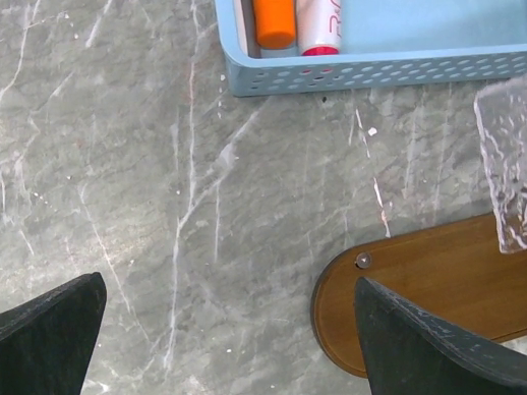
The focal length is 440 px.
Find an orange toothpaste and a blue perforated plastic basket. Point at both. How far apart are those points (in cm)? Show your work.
Orange toothpaste: pixel (275, 13), depth ~ 31.8 cm
Blue perforated plastic basket: pixel (425, 69), depth ~ 31.8 cm
Difference in the image plane ~ 11.7 cm
Depth difference = 31.8 - 31.8 = 0.0 cm
Total distance = sqrt(difference in the image plane**2 + depth difference**2) = sqrt(11.7**2 + 0.0**2) = 11.7 cm
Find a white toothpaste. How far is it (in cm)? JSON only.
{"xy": [320, 18], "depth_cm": 31.7}
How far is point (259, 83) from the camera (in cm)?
30.8
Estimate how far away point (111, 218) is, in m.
0.323
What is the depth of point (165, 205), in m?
0.330
